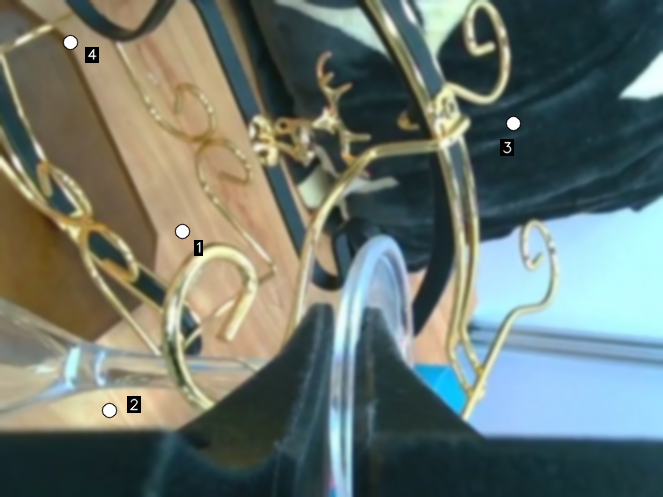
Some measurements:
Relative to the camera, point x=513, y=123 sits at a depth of forty-five centimetres.
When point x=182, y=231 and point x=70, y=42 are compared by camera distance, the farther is point x=182, y=231.
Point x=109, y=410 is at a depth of forty-six centimetres.
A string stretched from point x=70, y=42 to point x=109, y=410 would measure twenty-five centimetres.
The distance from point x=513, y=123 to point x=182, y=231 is twenty-six centimetres.
